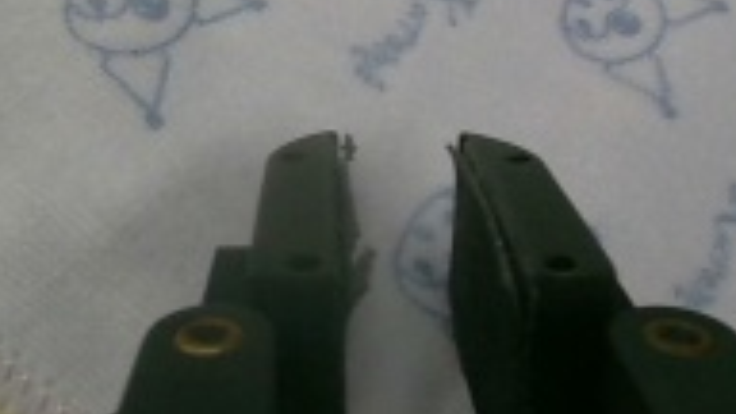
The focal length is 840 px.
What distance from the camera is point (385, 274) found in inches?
4.73

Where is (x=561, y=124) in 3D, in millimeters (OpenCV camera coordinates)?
(33, -14, 146)

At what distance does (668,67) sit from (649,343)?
102 millimetres

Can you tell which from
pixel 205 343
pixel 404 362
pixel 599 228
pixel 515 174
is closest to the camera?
pixel 205 343

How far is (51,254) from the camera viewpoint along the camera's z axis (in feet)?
0.335

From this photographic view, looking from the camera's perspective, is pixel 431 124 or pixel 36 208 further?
pixel 431 124

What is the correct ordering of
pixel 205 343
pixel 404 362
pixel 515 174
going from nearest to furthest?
pixel 205 343, pixel 515 174, pixel 404 362

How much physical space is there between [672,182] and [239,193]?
0.251 ft

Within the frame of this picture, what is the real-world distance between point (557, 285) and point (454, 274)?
27 mm

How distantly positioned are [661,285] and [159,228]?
0.257 ft

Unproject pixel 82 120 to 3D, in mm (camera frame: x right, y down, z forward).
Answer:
(-40, -12, 112)

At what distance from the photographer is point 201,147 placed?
0.383 feet

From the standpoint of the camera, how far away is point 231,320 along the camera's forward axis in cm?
7.2

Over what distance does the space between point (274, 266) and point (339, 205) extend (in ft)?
0.046

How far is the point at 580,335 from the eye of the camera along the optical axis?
76mm

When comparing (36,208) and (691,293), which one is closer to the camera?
(36,208)

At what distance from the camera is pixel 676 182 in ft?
0.481

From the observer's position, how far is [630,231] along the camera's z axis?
13.9 centimetres

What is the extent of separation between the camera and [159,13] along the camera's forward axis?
125mm

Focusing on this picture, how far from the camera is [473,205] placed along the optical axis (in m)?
0.092

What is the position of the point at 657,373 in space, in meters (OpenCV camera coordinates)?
(0.022, 0.013, 0.066)

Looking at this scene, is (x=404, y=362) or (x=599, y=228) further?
(x=599, y=228)

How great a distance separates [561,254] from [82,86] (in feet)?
0.237
